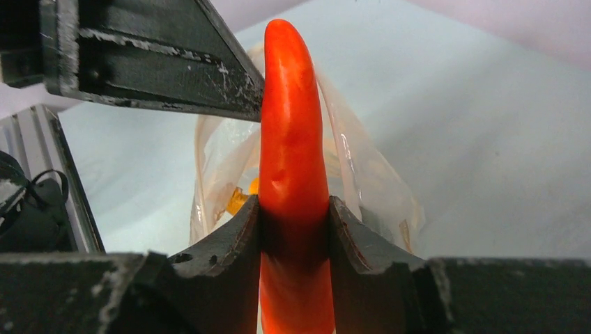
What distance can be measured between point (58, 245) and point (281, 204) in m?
0.360

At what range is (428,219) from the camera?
33.5 centimetres

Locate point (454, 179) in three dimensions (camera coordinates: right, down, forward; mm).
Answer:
(191, 14, 364)

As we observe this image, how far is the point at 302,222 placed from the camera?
0.106 metres

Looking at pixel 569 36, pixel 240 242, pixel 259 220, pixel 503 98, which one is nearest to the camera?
pixel 240 242

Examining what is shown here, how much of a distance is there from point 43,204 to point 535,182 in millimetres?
597

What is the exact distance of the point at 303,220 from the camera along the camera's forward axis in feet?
0.356

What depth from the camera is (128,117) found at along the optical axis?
496 millimetres

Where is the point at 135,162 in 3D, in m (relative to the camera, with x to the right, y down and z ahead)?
(-0.234, -0.009, 0.430)

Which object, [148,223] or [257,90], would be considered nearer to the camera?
[257,90]

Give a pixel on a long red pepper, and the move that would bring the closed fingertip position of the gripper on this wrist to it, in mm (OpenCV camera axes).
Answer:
[289,104], offset (-3, -41, -39)

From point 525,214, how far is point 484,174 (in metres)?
0.061

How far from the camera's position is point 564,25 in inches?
18.74

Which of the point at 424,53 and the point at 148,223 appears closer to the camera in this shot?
the point at 148,223

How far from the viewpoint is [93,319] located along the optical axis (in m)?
0.031

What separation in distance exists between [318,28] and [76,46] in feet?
1.901

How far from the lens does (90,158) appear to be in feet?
1.452

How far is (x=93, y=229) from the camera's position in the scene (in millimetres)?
370
